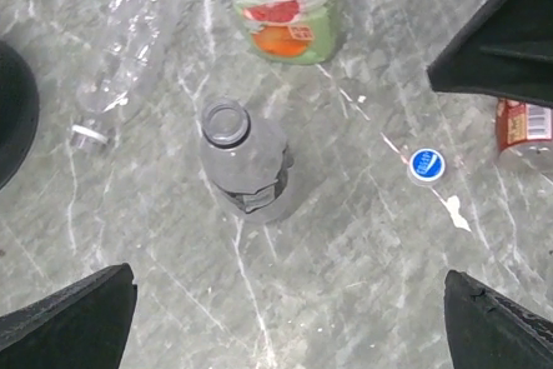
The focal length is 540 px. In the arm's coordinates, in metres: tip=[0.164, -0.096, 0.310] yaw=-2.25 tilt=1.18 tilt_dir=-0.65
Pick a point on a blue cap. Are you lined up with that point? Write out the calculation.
Blue cap: pixel (426, 161)
Where the gripper would land, going straight down: (329, 345)
Gap right in the image ~ 0.082 m
Gap up in the image ~ 0.151 m
Image right, in the arm's axes = (cos(yaw), sin(yaw)) = (cos(-2.25), sin(-2.25)) = (-0.628, -0.778)
Image up, in the arm's axes = (-sin(yaw), cos(yaw)) = (0.778, -0.628)
Move = gap right * image right + gap up * image up = 0.082 * (-0.628, -0.778) + 0.151 * (0.778, -0.628) = (0.066, -0.159) m
New position = tip + move = (0.164, -0.096) + (0.066, -0.159) = (0.230, -0.255) m
Length of the move = sqrt(0.066**2 + (-0.159)**2) = 0.172 m
Lined up (within 0.02 m)? 0.172 >= 0.02, so no
